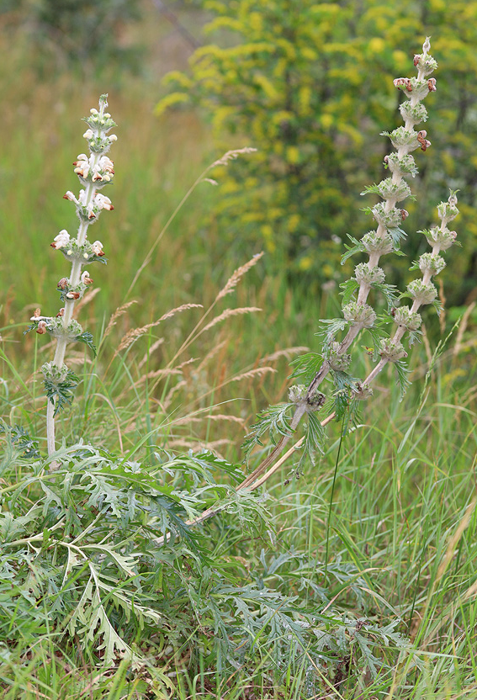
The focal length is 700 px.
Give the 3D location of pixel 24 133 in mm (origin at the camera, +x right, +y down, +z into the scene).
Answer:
(-1875, -1901, 6082)

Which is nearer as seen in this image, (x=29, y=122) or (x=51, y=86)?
(x=29, y=122)

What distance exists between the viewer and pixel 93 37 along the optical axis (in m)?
8.50

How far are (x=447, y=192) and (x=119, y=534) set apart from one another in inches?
133

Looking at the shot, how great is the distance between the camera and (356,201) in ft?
15.2

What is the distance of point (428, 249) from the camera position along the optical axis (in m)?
4.52

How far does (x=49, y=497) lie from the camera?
1858mm

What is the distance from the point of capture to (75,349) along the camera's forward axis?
12.0 ft

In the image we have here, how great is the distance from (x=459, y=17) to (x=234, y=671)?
3847 millimetres

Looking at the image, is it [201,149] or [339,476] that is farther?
[201,149]

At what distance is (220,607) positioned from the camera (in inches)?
81.0

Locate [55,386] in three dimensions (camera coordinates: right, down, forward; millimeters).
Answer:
(-497, 99, 1892)

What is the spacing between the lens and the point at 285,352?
2974 mm

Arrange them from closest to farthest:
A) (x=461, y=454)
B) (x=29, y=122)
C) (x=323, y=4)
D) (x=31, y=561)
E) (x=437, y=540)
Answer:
(x=31, y=561)
(x=437, y=540)
(x=461, y=454)
(x=323, y=4)
(x=29, y=122)

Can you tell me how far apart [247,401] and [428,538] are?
107 cm

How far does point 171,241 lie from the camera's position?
15.1 feet

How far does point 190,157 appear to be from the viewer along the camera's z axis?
6.17m

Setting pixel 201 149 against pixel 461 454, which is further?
pixel 201 149

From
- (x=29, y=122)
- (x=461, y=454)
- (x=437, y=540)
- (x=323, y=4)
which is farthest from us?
(x=29, y=122)

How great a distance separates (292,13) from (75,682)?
387cm

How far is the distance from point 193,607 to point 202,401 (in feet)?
4.17

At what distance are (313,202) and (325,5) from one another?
1110 millimetres

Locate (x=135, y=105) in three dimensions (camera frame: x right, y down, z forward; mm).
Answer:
(-1152, -2744, 7786)
